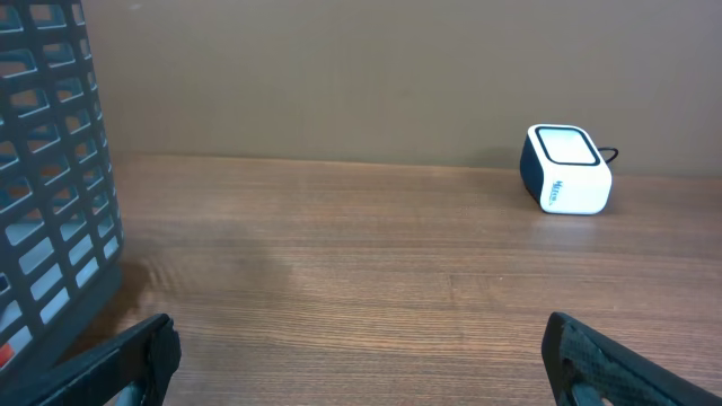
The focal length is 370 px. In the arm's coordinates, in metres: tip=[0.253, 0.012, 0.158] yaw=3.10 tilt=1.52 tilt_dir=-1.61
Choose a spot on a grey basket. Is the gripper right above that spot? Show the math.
Grey basket: pixel (61, 230)
Where the gripper would land: below the picture
Gap right in the picture ~ -0.219 m
Gap up in the picture ~ 0.154 m
Picture right, in the arm's axes = (cos(yaw), sin(yaw)) = (cos(3.10), sin(3.10)) = (-0.999, 0.042)
Picture up, in the arm's axes = (-sin(yaw), cos(yaw)) = (-0.042, -0.999)
Move = gap right * picture right + gap up * picture up = -0.219 * (-0.999, 0.042) + 0.154 * (-0.042, -0.999) = (0.212, -0.163) m
New position = tip + move = (0.253, 0.012) + (0.212, -0.163) = (0.465, -0.151) m
Length of the move = sqrt(0.212**2 + (-0.163)**2) = 0.267 m
Lined up (within 0.02 m)? 0.267 >= 0.02, so no
